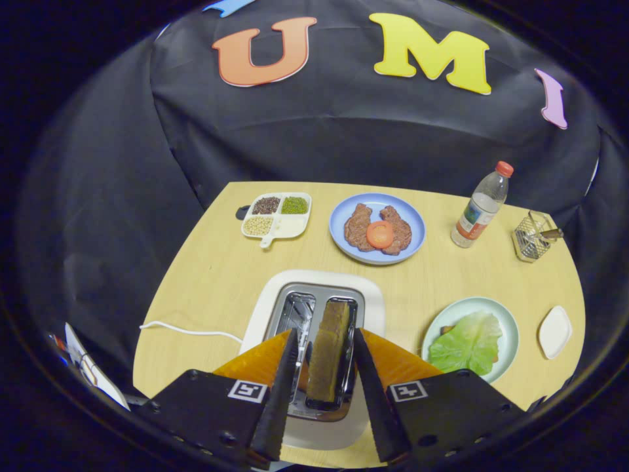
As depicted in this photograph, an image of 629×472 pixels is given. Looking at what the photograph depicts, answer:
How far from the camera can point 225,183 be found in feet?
2.352

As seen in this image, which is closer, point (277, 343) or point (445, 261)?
point (277, 343)

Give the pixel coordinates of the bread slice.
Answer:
(329, 354)

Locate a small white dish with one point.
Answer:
(554, 332)

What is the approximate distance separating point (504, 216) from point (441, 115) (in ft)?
1.314

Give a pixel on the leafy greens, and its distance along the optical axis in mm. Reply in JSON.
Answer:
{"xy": [469, 341], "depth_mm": 224}

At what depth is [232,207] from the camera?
547 mm

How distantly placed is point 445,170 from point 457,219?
0.243m

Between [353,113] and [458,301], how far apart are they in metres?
0.595

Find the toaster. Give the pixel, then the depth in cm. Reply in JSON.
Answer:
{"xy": [314, 308], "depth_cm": 18.0}

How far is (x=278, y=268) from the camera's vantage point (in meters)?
0.405

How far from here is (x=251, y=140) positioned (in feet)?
1.958

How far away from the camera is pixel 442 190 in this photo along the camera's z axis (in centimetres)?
63.2

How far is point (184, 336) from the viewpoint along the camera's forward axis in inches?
11.98

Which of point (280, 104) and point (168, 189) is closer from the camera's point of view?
point (280, 104)

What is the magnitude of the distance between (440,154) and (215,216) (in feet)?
2.323

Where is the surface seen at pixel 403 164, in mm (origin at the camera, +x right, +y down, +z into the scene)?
(283, -268, 600)

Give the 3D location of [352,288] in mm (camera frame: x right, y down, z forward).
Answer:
(34, 55, 185)

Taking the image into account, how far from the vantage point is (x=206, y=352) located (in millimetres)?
283

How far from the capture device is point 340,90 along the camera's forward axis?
447 mm

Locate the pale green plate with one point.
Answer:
[510,328]

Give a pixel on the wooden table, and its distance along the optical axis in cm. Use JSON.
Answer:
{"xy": [212, 275], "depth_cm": 40.3}

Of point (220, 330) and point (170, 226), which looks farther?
point (170, 226)
